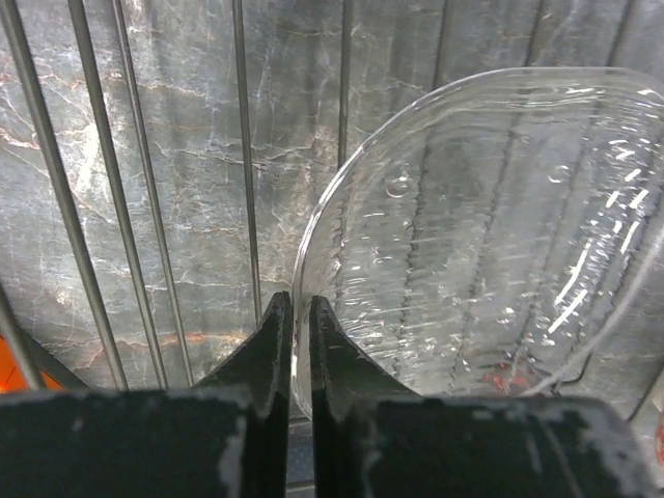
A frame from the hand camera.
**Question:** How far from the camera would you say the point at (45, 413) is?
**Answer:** About 3.2 cm from the camera.

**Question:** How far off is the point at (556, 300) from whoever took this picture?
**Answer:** Its depth is about 23.6 cm.

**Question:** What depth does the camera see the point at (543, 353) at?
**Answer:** 25.4 cm, roughly.

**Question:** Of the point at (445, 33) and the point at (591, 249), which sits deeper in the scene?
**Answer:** the point at (591, 249)

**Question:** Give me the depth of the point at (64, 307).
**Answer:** Approximately 17.9 cm.

